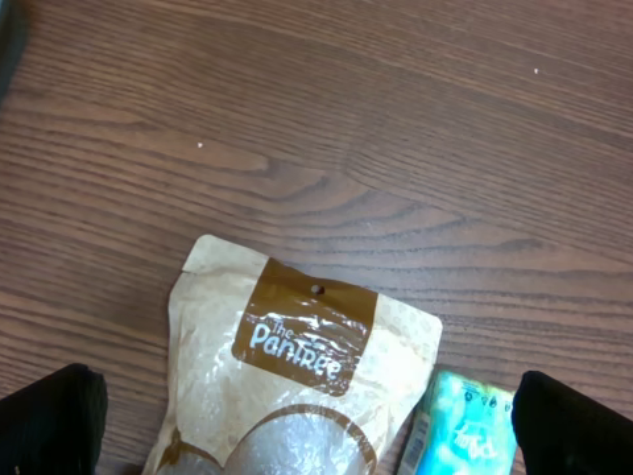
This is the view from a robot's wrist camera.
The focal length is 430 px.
depth from camera for the surface at column 296, row 89 -> 28.2 centimeters
What distance is the surface at column 114, row 153 from the camera at? -> 26.0 centimeters
Is distance camera to the surface at column 235, row 28 smaller than 65 centimeters? (yes/no) -> yes
Which is farther from the spot the photo was taken from, the surface at column 218, row 362 or the surface at column 286, row 111? -> the surface at column 286, row 111
need distance the surface at column 0, row 273 to the surface at column 114, row 153 -> 9.5 centimeters
please estimate depth for the surface at column 128, row 436 -> 23.6 centimeters
